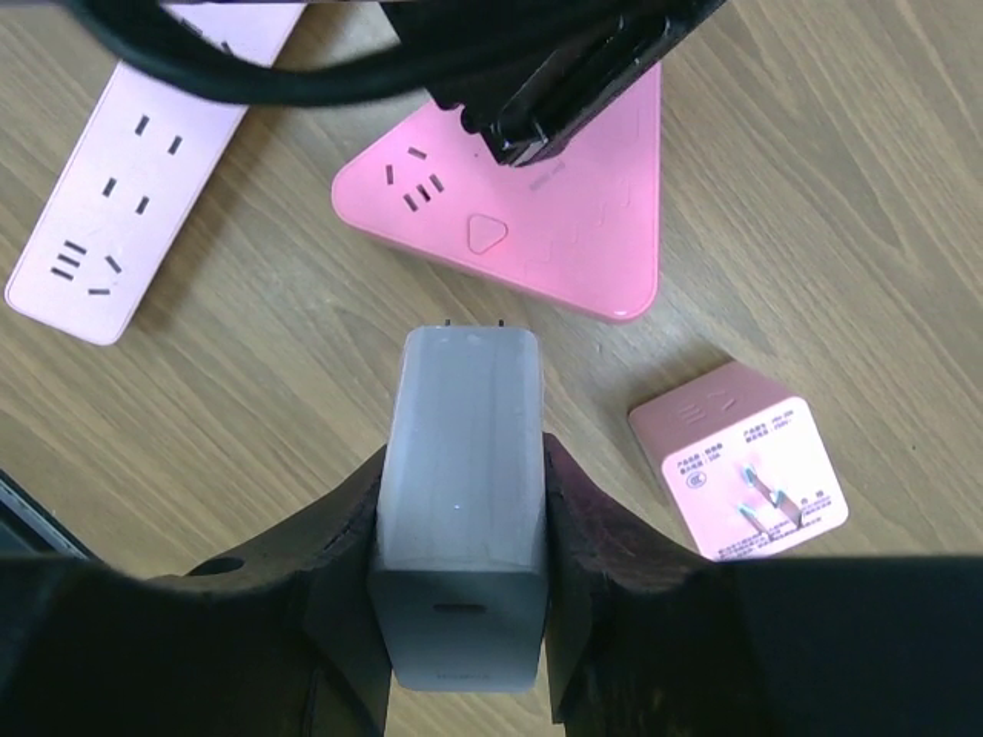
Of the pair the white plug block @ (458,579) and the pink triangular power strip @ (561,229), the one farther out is the pink triangular power strip.
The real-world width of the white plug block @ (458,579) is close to 3 cm.
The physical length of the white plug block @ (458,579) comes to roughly 7 cm.
